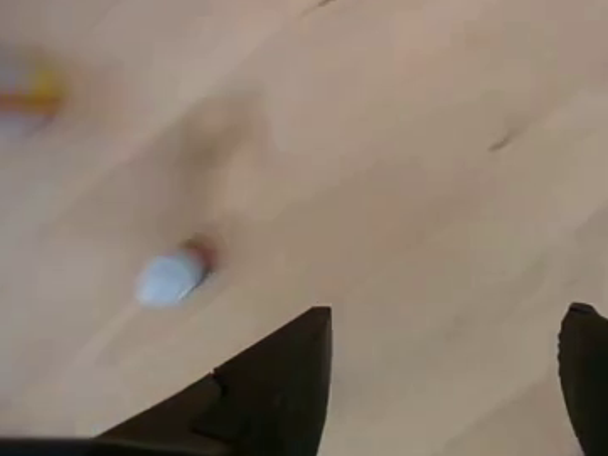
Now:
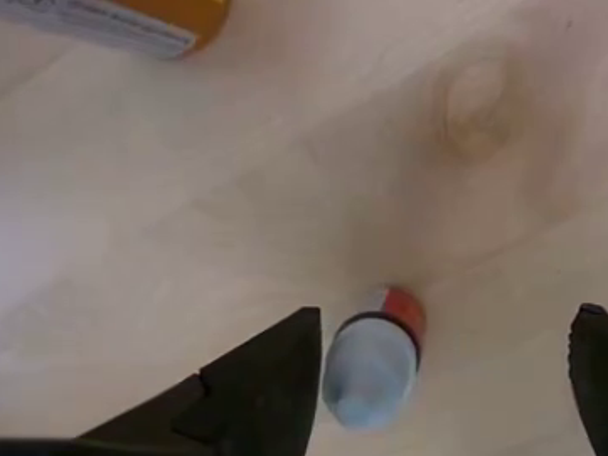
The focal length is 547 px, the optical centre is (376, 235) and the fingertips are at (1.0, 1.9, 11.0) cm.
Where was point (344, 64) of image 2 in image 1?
[137, 117]
